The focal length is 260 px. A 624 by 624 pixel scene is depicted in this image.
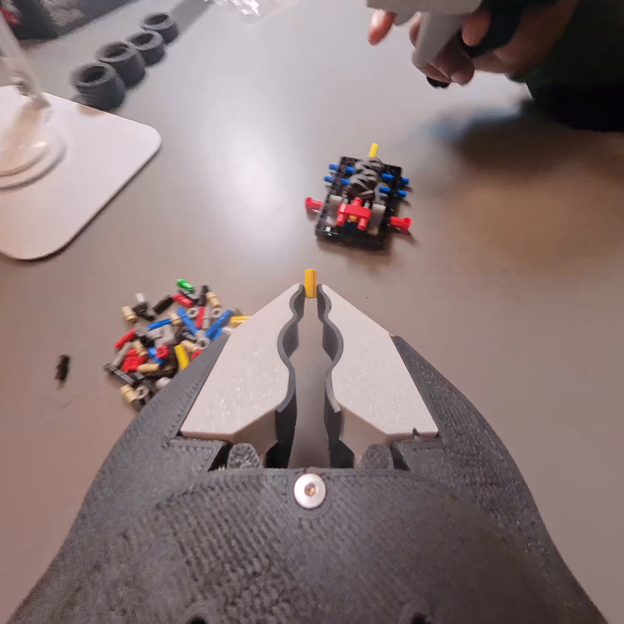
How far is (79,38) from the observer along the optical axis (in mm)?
334

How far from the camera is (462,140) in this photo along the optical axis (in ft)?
0.83

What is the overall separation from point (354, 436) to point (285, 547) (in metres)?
0.03

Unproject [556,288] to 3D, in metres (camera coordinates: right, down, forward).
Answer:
(0.179, -0.017, 0.191)

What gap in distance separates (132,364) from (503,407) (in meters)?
0.24

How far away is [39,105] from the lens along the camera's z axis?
10.59 inches

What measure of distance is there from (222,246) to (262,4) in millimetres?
391

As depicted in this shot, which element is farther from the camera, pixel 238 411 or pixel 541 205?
pixel 541 205

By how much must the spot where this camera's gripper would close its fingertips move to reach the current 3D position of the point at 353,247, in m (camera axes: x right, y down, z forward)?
(0.033, -0.037, 0.056)

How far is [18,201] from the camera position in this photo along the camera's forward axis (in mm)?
227

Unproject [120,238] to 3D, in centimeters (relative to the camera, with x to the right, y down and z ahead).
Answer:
(-15.7, -6.0, 21.5)

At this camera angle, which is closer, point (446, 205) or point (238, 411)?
point (238, 411)

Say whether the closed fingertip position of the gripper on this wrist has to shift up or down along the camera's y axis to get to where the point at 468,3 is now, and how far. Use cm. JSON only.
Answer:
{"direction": "up", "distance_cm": 15.7}

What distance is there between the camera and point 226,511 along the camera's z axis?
1.86 inches

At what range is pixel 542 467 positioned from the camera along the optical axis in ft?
0.49

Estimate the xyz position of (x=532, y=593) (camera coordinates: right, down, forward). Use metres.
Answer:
(0.033, 0.042, 0.039)

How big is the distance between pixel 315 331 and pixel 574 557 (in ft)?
0.59

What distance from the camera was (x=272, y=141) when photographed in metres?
0.26

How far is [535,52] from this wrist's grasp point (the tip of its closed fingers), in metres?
0.27

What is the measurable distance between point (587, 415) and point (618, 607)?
8.8 cm

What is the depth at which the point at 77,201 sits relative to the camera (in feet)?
0.74

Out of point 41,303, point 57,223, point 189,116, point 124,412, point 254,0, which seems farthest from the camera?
point 254,0

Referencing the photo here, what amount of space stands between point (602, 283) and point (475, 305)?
0.317 ft

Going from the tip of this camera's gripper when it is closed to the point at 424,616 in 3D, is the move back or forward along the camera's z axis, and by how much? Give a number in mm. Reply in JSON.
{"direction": "back", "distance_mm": 116}

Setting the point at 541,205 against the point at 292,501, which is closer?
the point at 292,501

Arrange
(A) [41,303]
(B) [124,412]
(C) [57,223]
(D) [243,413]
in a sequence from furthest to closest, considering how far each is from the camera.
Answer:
(C) [57,223] → (A) [41,303] → (B) [124,412] → (D) [243,413]
